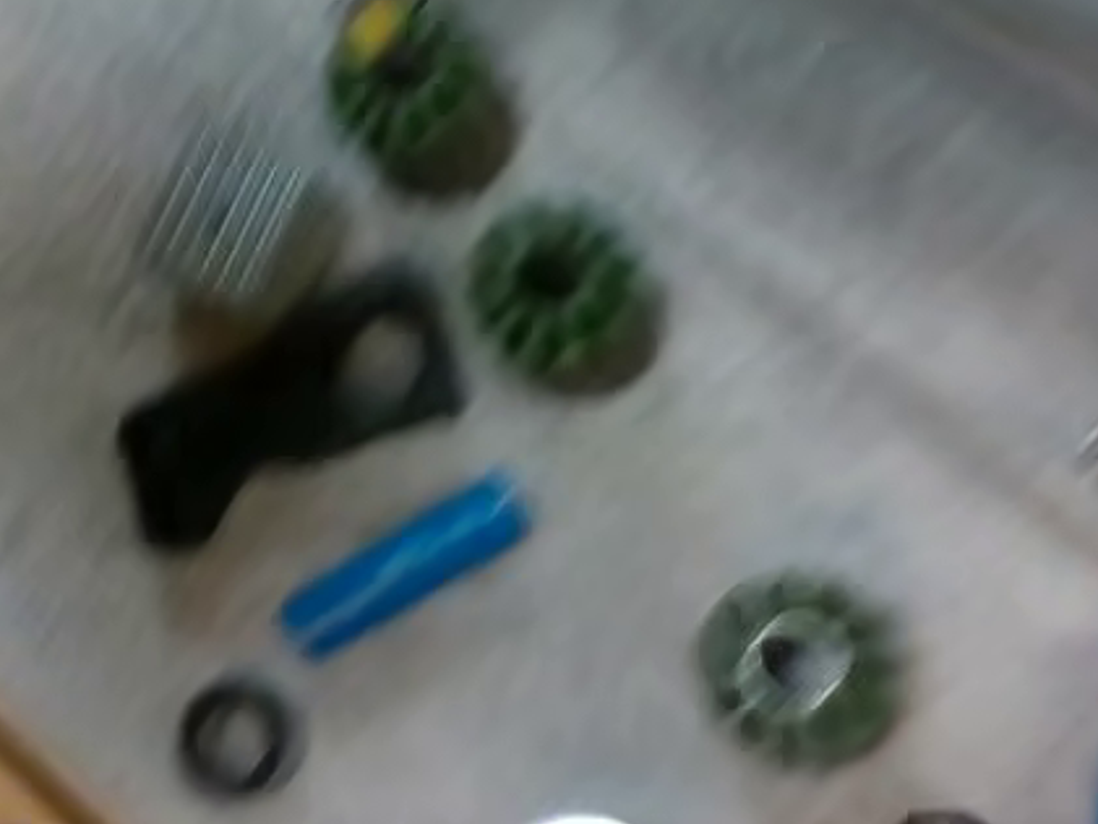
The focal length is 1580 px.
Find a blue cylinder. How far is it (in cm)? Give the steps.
Pixel: (478, 522)
Endpoints: (287, 635), (518, 498)
Size in pixels = √((518 − 287)² + (635 − 498)²) = 269 px
True size ≈ 6.6 cm
Depth = focal length × true size / size in pixels = 1580 × 6.6 / 269 = 38.8 cm
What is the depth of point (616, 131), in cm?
40.7
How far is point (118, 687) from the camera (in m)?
0.41
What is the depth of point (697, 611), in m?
0.37
